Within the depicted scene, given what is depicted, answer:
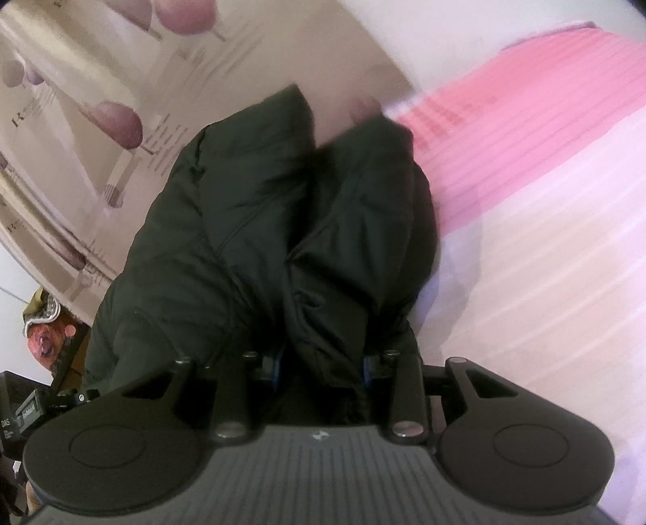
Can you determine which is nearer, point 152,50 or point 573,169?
point 573,169

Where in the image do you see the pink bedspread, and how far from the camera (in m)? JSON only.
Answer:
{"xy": [545, 133], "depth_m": 0.144}

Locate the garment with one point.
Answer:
(355, 242)

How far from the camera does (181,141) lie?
0.445 meters

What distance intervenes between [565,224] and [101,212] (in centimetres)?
84.5

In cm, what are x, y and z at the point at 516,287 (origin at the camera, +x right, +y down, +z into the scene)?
(8.5, 0.6, 11.7)

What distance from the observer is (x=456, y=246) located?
0.159 meters

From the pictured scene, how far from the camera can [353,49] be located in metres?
0.332

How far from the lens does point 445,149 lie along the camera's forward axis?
0.224 m

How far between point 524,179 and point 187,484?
0.195 metres

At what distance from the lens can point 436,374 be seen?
0.085 metres

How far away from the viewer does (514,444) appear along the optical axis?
48 mm

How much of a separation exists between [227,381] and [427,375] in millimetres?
59

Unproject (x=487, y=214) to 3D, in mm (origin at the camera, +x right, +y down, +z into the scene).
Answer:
(92, -34, 153)

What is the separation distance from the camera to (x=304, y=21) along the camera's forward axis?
29.6 cm

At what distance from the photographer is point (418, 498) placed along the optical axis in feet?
0.127

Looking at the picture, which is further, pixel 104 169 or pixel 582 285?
pixel 104 169

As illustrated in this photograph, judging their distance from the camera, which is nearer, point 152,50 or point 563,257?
point 563,257

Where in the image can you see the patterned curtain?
(80, 133)

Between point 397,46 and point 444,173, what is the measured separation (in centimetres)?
26.9
